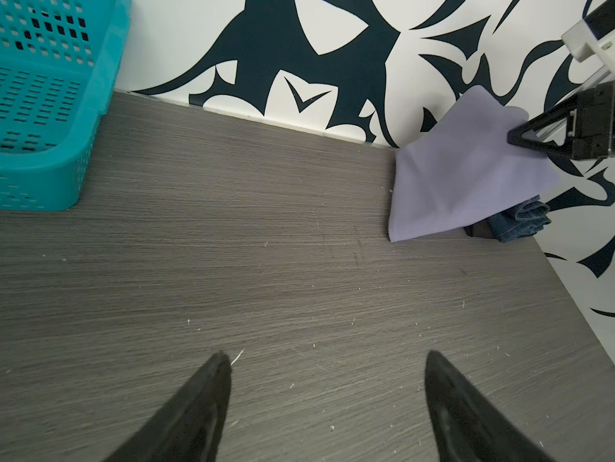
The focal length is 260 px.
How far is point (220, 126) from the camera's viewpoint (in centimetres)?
39.7

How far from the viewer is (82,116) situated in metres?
0.205

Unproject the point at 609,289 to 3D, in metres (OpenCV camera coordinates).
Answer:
(0.630, 0.115, 0.502)

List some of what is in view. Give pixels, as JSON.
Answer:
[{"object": "plain black skirt", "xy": [476, 231]}]

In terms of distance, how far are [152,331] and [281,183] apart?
0.229m

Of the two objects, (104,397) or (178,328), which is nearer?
(104,397)

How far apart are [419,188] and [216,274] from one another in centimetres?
32.1

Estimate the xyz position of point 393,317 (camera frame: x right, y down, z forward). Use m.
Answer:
(0.116, 0.106, 0.341)

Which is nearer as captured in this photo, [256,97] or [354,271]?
[354,271]

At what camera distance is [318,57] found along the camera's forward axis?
0.400m

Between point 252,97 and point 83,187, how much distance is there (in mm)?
268

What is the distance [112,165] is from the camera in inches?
12.15

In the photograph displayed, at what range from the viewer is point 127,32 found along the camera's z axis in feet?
0.881

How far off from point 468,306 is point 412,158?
0.245 metres

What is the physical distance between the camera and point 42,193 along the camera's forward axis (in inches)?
9.04

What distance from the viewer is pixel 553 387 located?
37.6 cm

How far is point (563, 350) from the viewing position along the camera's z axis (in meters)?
0.422

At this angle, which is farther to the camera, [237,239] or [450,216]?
[450,216]
